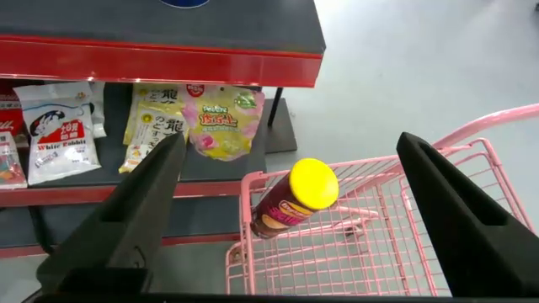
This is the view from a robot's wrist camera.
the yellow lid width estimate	6.3 centimeters
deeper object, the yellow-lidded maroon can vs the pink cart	the pink cart
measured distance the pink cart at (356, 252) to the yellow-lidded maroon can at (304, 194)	95.6 centimeters
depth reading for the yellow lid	33.3 centimeters
